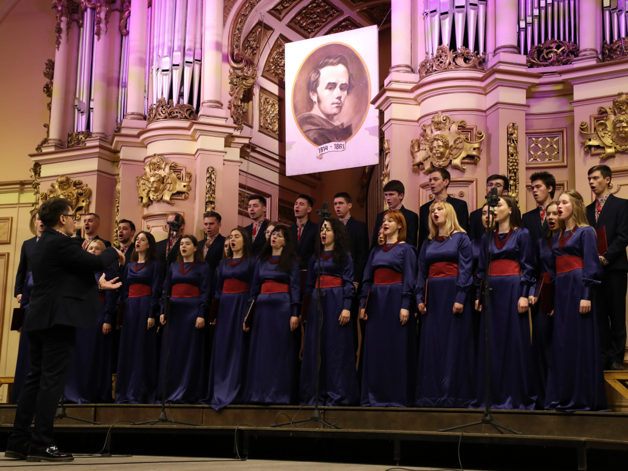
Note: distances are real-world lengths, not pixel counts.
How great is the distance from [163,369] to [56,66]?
173 inches

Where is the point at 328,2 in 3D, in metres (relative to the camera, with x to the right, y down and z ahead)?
(0.16, -2.49, 8.56)

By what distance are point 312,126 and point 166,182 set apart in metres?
1.43

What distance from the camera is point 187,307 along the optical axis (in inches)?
225

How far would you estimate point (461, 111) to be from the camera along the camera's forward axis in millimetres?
6169

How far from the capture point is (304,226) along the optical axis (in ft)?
19.8

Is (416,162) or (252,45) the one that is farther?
(252,45)

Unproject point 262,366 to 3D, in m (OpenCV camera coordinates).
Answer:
(-0.34, 0.86, 5.27)

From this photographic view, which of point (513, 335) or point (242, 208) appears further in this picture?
point (242, 208)

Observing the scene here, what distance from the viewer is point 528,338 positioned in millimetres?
4595

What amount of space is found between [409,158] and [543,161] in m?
1.03

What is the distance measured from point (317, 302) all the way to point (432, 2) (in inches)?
113

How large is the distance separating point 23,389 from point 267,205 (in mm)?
4762

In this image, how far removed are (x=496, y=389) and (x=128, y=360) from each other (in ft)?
8.94

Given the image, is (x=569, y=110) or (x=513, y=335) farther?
(x=569, y=110)

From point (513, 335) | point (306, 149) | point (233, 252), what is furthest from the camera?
point (306, 149)

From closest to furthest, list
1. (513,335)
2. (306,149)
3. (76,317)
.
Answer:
(76,317), (513,335), (306,149)

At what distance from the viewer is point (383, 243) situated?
5.21m

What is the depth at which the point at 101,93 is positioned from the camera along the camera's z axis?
327 inches

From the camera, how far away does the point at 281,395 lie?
17.1 feet

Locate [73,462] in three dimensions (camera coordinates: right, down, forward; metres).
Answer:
(-1.09, 1.03, 3.63)

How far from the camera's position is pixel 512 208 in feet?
15.6

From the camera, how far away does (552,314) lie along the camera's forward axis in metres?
4.53
